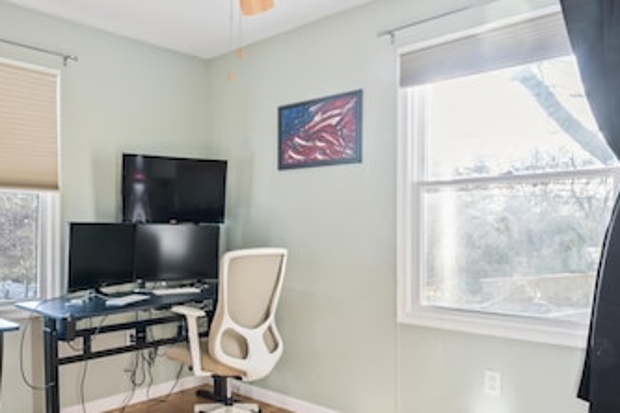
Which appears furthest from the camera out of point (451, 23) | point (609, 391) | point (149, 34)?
point (149, 34)

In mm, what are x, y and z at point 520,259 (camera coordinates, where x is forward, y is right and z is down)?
(2843, 982, 267)

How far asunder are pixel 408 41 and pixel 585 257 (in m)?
1.42

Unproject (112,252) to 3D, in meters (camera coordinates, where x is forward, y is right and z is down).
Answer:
(3.11, -1.24, 0.29)

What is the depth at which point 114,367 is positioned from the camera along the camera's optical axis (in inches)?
131

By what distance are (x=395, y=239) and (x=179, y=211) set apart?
4.76ft

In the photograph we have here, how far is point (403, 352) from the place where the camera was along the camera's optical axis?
3112 mm

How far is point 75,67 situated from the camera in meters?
3.21

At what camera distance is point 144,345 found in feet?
10.3

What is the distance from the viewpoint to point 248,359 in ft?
9.43

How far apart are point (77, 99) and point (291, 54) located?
147 centimetres

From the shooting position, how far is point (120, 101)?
3.50 metres

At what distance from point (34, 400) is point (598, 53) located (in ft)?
11.0

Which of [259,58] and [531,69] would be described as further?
[259,58]

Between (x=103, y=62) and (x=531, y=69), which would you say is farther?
(x=103, y=62)

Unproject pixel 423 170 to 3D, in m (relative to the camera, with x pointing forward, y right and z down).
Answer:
(3.14, 0.59, -0.19)

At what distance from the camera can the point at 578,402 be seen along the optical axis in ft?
8.62

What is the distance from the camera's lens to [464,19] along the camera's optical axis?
2976mm

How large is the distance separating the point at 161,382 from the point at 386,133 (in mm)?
2300

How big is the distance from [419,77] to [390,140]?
369mm

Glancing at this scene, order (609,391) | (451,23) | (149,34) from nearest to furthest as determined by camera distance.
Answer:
(609,391)
(451,23)
(149,34)

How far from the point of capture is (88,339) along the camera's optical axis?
9.37 ft
